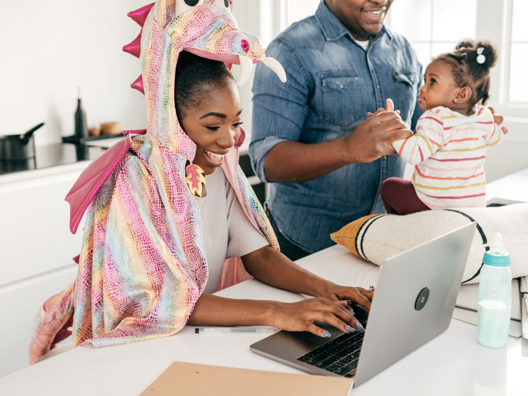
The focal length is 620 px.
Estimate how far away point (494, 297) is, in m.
1.026
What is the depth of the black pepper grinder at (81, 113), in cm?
309.2
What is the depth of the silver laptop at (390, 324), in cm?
98.5
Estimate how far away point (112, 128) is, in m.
3.225
